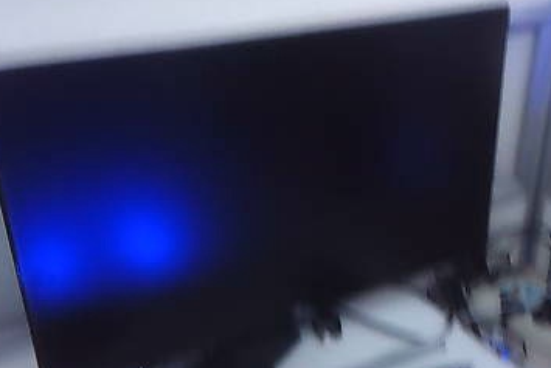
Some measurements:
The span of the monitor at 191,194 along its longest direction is 53.2 cm.
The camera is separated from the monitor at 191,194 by 66.0 cm.
